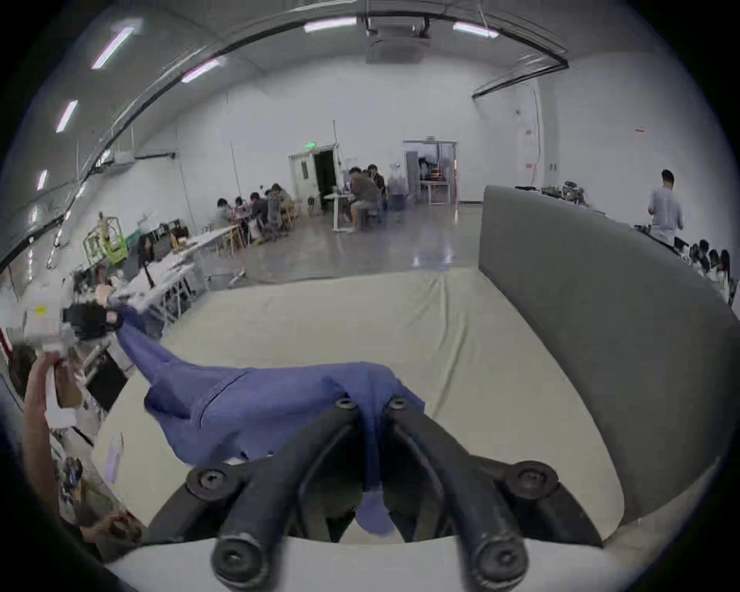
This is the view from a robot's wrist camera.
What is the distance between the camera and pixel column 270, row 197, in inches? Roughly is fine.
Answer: 156
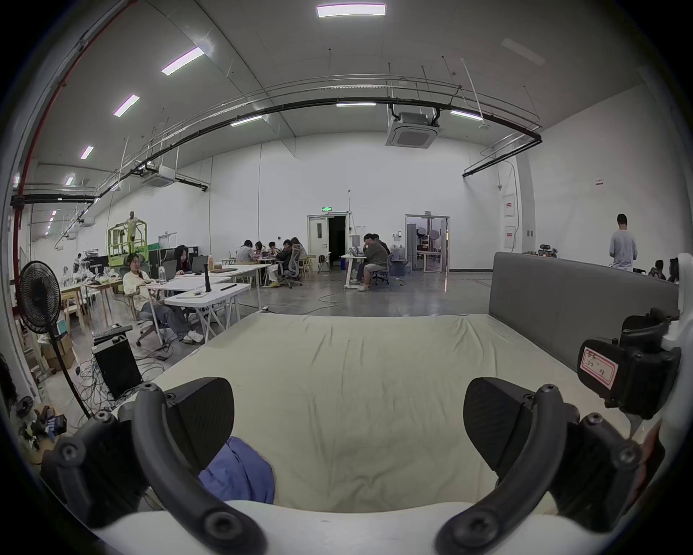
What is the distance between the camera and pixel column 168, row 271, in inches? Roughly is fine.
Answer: 70
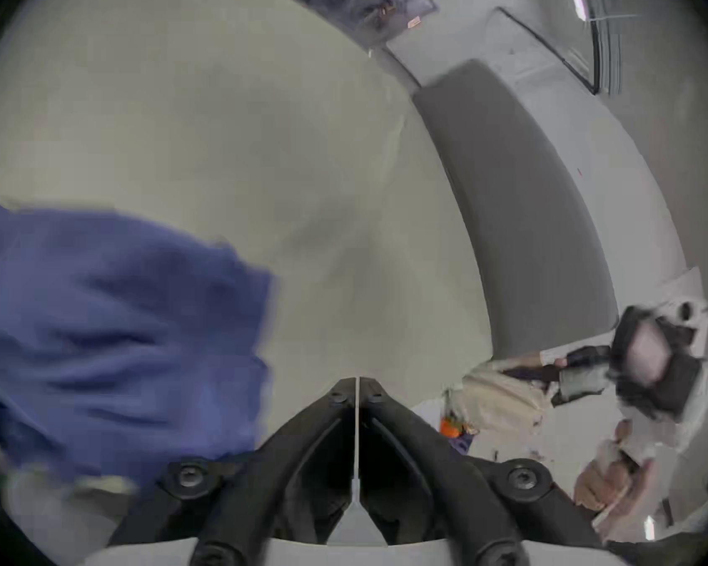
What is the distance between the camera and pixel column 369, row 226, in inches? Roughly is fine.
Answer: 15
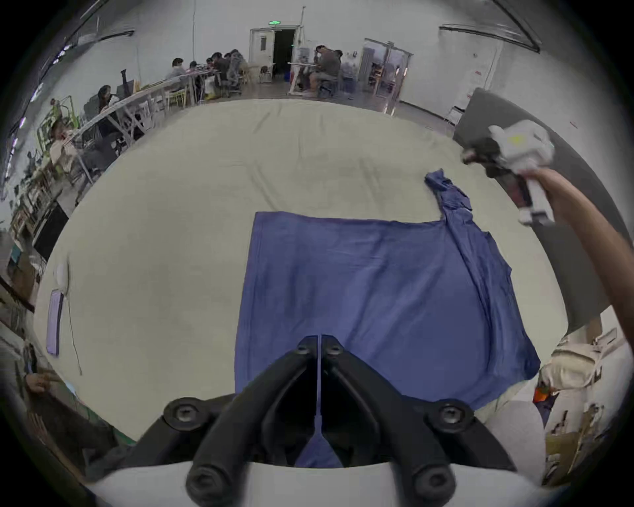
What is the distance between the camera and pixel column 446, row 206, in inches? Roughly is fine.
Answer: 16
